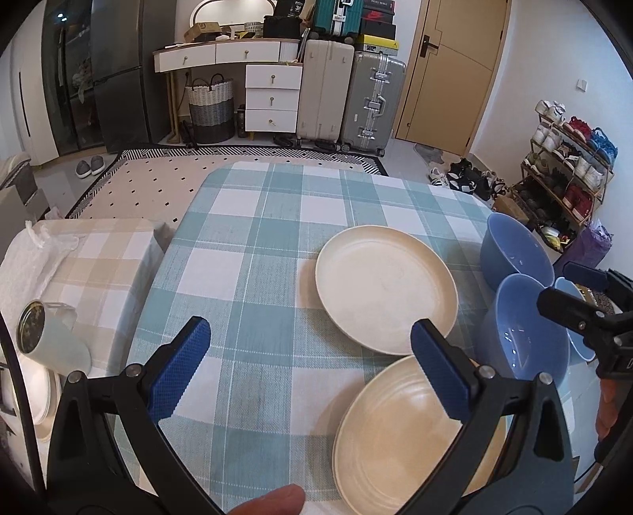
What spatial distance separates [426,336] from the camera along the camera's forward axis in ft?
0.302

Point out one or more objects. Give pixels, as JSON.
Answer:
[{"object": "pale mug", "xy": [52, 341]}, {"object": "shoe rack", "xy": [570, 170]}, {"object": "beige checked cloth", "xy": [99, 266]}]

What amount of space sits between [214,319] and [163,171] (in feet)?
5.703

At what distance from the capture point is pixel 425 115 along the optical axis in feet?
7.260

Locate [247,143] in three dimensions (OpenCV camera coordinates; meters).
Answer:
(-0.524, -0.899, 1.914)

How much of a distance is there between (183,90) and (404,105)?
7.611ft

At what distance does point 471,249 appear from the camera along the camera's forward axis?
1.527 ft

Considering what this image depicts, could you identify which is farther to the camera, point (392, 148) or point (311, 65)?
point (392, 148)

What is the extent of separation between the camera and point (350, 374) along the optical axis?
0.273 m

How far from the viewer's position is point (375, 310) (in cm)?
33.7

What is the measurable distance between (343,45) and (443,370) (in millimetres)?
1978

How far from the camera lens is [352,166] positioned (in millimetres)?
1736

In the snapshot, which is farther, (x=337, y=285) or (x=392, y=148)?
(x=392, y=148)

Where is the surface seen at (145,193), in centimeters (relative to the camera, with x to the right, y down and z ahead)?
(-110.6, -36.6, 135.1)

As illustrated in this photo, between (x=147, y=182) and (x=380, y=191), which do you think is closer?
(x=380, y=191)

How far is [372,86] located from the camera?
153.3 cm

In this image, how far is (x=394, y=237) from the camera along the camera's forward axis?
42.3cm

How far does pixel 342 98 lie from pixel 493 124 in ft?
6.717
